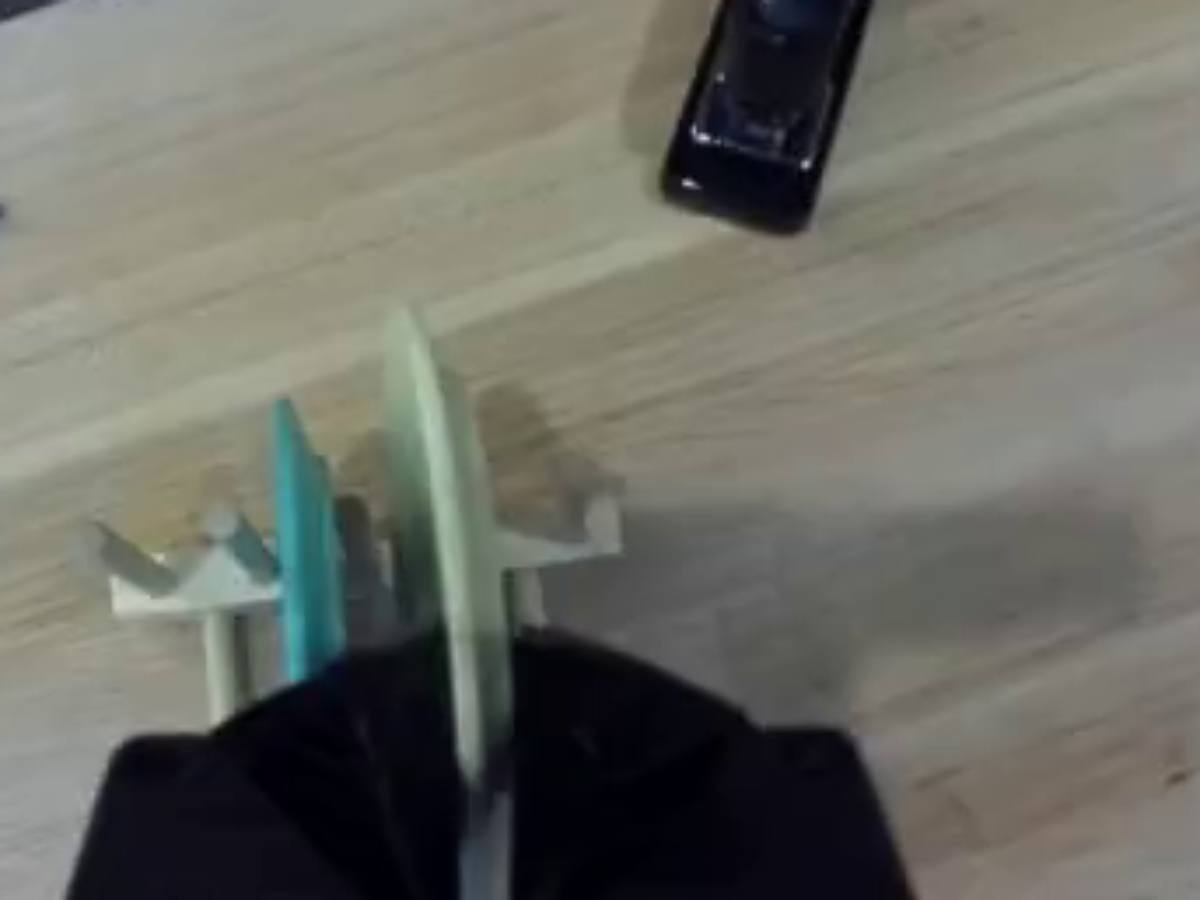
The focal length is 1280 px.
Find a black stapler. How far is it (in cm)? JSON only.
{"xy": [774, 89], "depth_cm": 31.8}
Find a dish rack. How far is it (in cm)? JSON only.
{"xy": [180, 586], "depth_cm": 32.1}
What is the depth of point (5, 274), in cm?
34.8
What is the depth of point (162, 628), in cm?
32.7
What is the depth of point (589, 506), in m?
0.324
